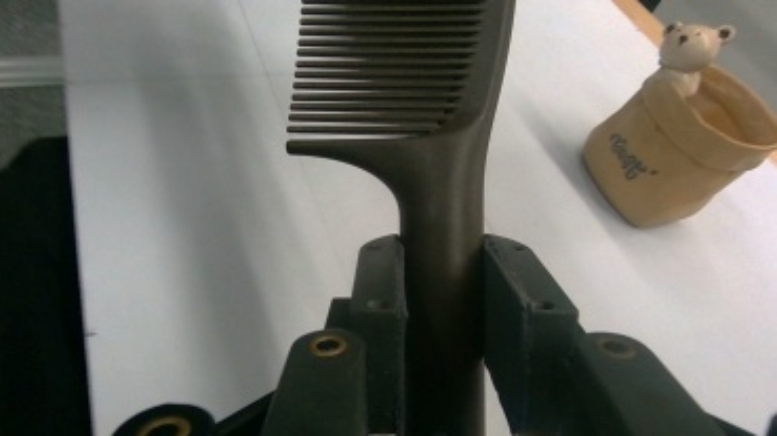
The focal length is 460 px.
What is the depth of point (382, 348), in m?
0.073
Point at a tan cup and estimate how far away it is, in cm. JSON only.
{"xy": [681, 135], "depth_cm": 24.7}
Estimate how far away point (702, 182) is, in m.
0.258
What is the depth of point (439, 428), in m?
0.085
